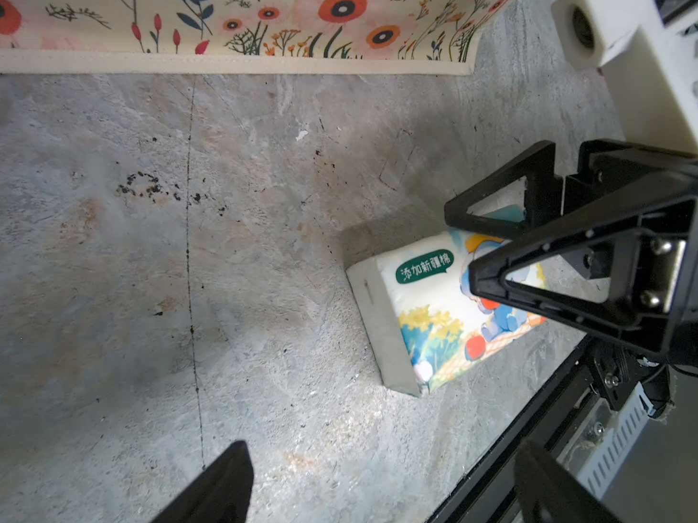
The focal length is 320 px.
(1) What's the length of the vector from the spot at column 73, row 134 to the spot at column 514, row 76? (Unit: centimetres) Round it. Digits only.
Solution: 40
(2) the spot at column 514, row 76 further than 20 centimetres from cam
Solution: Yes.
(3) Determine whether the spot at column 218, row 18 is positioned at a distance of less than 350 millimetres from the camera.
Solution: Yes.
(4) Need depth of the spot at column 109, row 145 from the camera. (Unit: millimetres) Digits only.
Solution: 209
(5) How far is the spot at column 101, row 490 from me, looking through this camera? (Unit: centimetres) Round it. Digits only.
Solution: 18
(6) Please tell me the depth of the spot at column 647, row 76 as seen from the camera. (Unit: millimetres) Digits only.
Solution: 130
